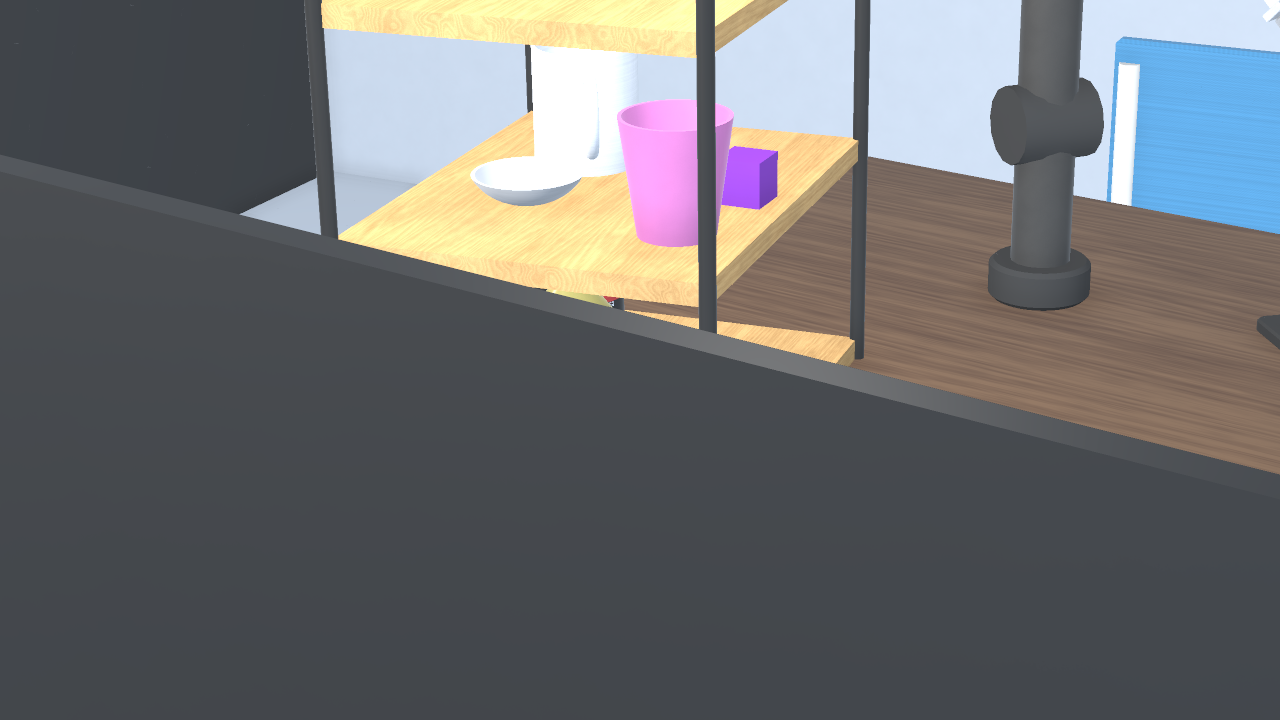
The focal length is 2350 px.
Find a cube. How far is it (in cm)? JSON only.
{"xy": [750, 177], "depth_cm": 175.1}
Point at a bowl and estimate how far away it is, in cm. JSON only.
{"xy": [527, 179], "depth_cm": 181.8}
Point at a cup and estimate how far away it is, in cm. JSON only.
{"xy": [669, 167], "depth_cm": 165.1}
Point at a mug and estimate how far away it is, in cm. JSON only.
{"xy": [582, 105], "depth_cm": 181.9}
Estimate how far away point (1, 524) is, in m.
1.340
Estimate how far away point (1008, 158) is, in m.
2.066
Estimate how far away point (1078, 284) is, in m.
2.089
